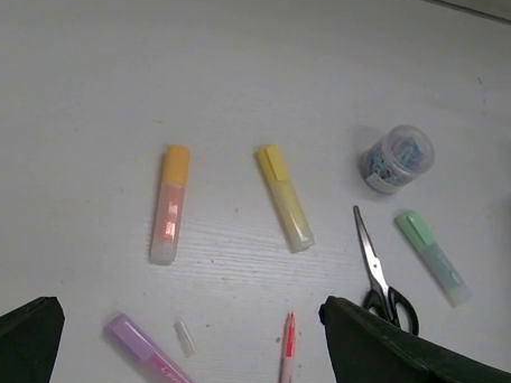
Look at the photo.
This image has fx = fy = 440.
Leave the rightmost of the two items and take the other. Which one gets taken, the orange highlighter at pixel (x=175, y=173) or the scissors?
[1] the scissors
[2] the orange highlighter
2
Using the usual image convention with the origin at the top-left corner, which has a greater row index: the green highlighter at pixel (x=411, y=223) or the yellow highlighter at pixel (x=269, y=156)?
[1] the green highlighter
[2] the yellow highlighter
1
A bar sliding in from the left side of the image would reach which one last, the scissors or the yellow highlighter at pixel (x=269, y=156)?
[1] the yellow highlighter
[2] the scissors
2
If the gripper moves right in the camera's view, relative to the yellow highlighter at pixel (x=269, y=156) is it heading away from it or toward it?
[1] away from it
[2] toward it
2
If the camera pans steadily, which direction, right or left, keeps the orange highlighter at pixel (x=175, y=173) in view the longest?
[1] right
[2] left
2
